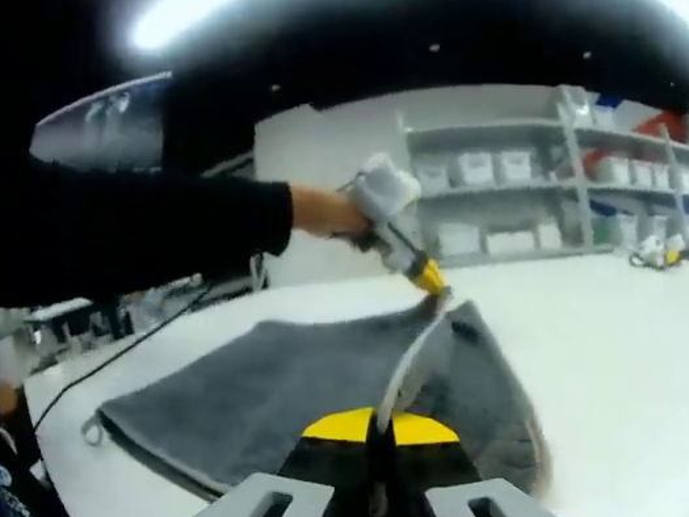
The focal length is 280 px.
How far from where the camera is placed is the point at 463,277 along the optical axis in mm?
799

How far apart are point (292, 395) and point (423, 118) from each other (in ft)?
9.932

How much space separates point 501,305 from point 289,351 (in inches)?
14.14

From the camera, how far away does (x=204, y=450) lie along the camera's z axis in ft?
0.476

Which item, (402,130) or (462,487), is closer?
(462,487)

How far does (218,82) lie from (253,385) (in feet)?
9.857

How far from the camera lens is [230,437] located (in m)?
0.164

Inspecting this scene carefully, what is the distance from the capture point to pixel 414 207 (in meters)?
2.091

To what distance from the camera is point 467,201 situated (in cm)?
253.2

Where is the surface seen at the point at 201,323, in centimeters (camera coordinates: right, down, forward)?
(-38.5, 16.3, 66.0)

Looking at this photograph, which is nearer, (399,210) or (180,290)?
(399,210)

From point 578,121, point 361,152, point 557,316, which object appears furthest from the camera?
point 361,152

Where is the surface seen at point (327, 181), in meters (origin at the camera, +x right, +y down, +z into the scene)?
(-0.192, -0.826, 2.927)

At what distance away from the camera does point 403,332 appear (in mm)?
347

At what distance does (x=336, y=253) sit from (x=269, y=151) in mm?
1469

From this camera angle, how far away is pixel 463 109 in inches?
97.99

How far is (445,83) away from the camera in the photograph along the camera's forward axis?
247.7cm

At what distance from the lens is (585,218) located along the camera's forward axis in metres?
1.634

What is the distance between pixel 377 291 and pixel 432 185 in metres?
1.729

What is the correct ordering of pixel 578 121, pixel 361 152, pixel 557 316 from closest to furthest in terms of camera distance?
pixel 557 316
pixel 578 121
pixel 361 152

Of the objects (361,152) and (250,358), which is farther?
(361,152)

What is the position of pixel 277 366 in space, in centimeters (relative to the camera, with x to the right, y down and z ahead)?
(-7.8, 12.0, 29.3)

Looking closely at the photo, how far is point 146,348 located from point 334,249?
2493 mm
